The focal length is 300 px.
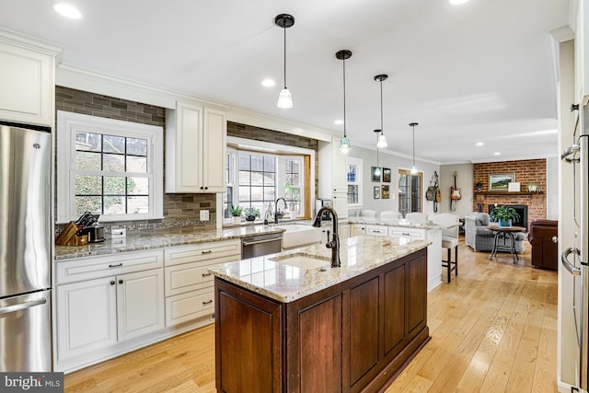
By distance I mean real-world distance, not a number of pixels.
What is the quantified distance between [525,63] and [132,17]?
3.05 meters

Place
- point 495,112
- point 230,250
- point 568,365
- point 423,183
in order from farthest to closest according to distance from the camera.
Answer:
point 423,183 > point 495,112 > point 230,250 > point 568,365

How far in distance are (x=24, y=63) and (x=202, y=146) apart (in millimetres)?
1615

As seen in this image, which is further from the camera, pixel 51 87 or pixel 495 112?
pixel 495 112

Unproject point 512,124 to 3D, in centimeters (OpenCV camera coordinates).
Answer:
(354, -117, 483)

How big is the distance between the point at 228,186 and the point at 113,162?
4.92 feet

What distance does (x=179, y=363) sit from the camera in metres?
2.39

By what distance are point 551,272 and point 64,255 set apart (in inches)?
261

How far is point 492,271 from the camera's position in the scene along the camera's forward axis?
5055 millimetres

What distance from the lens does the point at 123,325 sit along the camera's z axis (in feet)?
8.11

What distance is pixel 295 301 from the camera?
1.45 metres

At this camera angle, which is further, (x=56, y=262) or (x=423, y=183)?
(x=423, y=183)

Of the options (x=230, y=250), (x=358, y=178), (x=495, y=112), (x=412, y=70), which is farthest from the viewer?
(x=358, y=178)

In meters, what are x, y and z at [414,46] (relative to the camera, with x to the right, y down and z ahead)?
(0.91, -1.13, 2.24)

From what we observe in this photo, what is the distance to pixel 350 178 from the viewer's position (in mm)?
6328

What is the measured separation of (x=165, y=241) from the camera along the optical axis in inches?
108

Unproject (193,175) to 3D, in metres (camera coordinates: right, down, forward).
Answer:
(-1.14, -0.24, 3.35)

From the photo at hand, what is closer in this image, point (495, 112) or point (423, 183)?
point (495, 112)

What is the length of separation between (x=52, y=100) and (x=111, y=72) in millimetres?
717

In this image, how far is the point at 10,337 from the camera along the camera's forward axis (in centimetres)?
188

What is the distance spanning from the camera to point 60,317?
7.16 feet

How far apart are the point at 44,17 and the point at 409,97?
10.8 ft

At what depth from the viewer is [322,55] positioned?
7.83 ft
